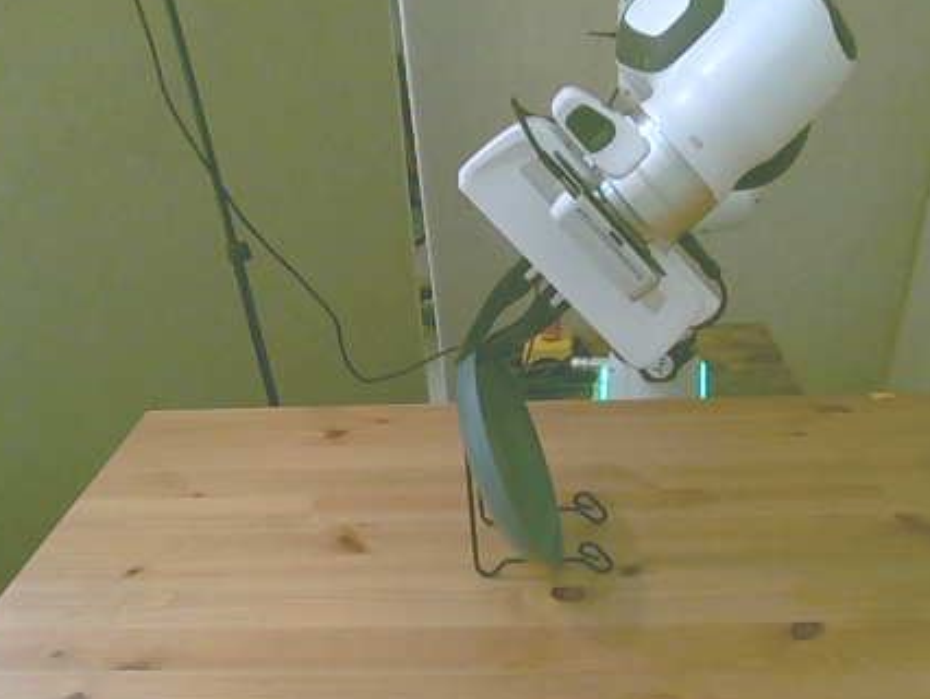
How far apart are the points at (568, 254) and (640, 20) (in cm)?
16.7
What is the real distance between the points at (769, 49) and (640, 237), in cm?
14.0
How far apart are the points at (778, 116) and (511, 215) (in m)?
0.19
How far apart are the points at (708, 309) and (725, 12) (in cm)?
19.7
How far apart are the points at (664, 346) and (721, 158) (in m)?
0.14
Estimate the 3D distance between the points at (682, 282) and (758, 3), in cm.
18.1
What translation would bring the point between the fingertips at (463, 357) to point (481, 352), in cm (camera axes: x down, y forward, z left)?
-0.2, -1.4, -1.5
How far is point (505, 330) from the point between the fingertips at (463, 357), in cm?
4.4
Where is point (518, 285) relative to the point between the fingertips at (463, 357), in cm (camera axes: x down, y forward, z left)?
-4.8, -4.0, -4.3
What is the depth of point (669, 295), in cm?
62.3
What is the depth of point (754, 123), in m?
0.55
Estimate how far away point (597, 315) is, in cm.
63.2
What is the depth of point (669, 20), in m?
0.57
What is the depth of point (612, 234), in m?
0.61
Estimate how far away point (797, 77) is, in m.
0.53
